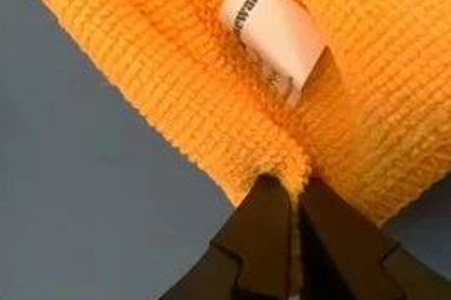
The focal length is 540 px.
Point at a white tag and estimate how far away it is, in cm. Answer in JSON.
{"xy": [267, 20], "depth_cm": 11.4}
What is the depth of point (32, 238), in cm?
16.9
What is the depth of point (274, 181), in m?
0.10
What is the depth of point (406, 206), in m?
0.11
